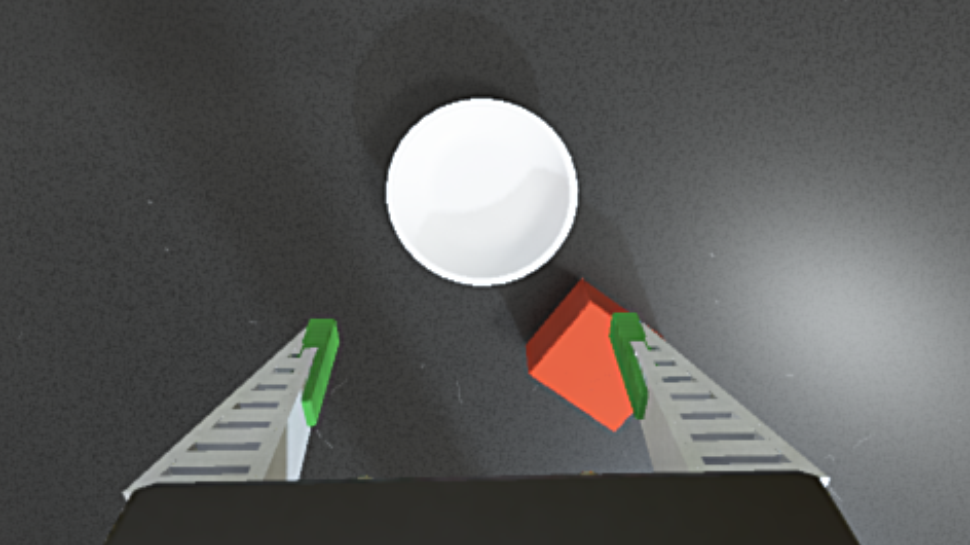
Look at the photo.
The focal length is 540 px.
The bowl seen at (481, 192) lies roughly 5 inches from the fingertips.
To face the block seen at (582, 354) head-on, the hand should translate 2 inches right and 4 inches down.
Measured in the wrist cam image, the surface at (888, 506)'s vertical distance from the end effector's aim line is 8 inches down.
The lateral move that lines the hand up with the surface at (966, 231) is 9 inches right.
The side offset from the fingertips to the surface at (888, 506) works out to 9 inches right.
